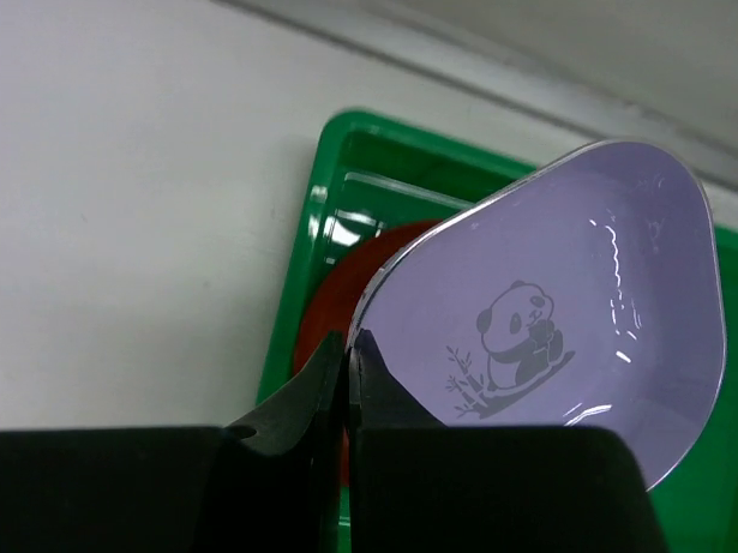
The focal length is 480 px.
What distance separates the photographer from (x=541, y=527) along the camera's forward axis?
0.029 meters

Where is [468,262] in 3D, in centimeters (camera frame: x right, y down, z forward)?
(3.2, -0.5, 15.5)

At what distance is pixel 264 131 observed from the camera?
0.279 meters

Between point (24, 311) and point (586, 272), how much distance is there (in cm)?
28.0

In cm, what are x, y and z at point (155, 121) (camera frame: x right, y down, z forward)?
(-12.1, -8.8, 26.7)

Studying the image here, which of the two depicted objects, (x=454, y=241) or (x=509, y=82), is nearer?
(x=454, y=241)

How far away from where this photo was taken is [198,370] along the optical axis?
0.273 meters

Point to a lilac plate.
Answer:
(558,336)

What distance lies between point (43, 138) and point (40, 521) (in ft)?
0.953

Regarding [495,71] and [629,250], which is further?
[495,71]

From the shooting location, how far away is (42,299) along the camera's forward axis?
0.257m

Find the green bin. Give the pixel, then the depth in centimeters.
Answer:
(328, 168), 22.8 centimeters

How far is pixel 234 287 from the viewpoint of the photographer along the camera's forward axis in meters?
0.277

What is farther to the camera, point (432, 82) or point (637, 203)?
point (432, 82)

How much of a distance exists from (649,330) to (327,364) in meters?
0.143

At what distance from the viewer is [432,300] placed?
0.153 meters

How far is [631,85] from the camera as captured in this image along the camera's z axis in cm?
31.9

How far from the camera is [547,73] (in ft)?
1.041

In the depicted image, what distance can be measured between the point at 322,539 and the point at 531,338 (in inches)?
4.80
